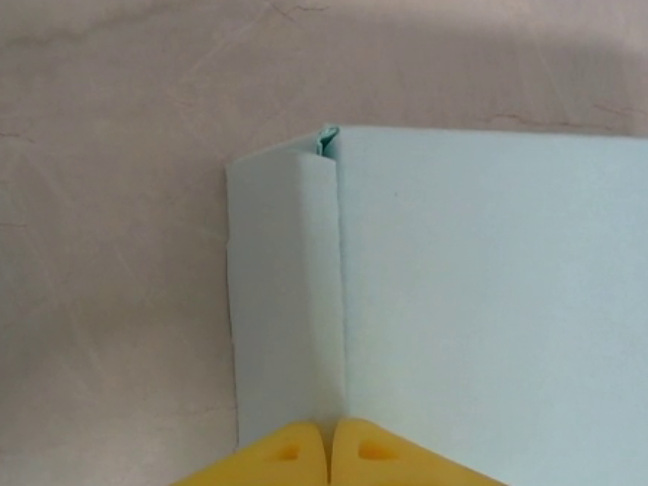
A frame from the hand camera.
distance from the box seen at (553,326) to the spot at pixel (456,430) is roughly 2.8 cm
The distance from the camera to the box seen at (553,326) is 10.9 cm.
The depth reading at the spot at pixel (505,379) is 10.4 cm.
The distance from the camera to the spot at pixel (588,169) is 11.2 cm.
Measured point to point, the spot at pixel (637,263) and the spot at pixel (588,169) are 2.3 cm apart.
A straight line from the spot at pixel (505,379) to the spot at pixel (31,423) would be 8.7 cm long.
